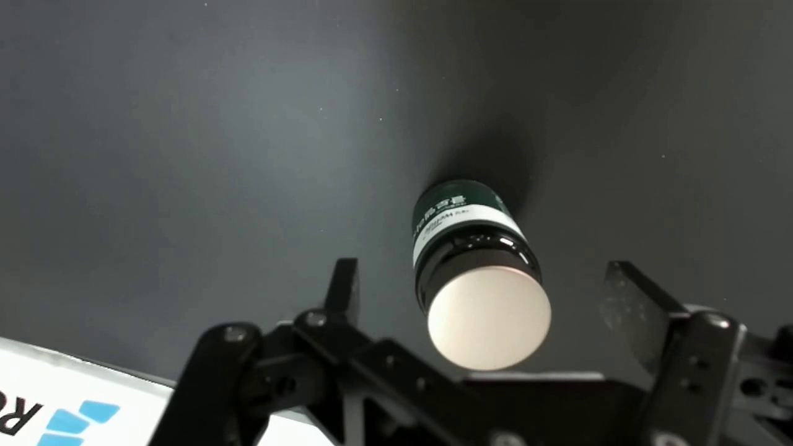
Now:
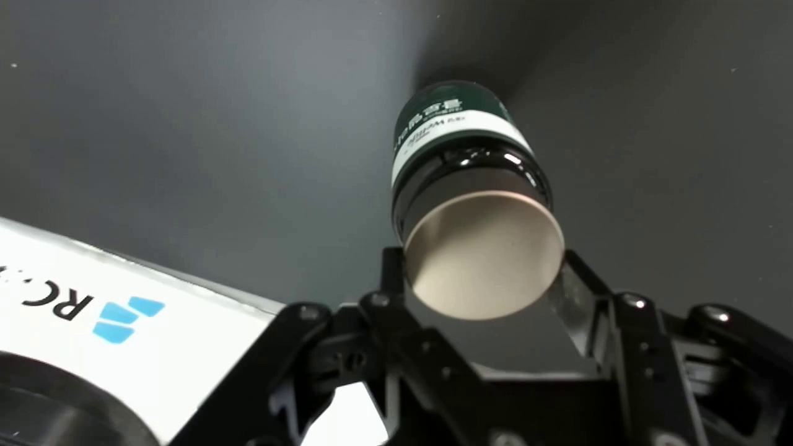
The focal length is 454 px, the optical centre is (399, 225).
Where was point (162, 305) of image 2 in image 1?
[117, 408]
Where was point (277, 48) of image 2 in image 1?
[228, 153]
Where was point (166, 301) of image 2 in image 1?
[122, 403]
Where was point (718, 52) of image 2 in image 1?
[650, 141]
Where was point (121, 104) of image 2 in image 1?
[75, 210]
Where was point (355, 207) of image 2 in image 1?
[314, 299]
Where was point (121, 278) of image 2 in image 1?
[74, 381]
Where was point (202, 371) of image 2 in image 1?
out of view
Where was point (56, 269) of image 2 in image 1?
[7, 377]
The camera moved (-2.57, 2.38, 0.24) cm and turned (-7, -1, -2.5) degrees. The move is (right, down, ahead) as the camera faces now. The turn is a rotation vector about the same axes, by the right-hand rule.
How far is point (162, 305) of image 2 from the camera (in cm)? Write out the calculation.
Same point in image 1: (117, 408)
Lens distortion: small
Without the rotation = (117, 408) rotated by (7, 1, 2.5) degrees = (132, 333)
Parallax in x = 132 - 162 = -30 px
Pixels from centre = 132 - 399 = -267 px
Depth = (focal length · move right - pixels from centre · move ahead) / parallax = (454 · (-2.57) - (-267) · 0.24) / (-30) = (-1166.78 - (-64.08)) / (-30) = -1102.7 / (-30) = 36.8 cm
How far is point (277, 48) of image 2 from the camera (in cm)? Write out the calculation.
Same point in image 1: (228, 153)
Lens distortion: small
Without the rotation = (228, 153) rotated by (7, 1, 2.5) degrees = (237, 88)
Parallax in x = 237 - 277 = -40 px
Pixels from centre = 237 - 399 = -162 px
Depth = (focal length · move right - pixels from centre · move ahead) / parallax = (454 · (-2.57) - (-162) · 0.24) / (-40) = (-1166.78 - (-38.88)) / (-40) = -1127.9 / (-40) = 28.2 cm
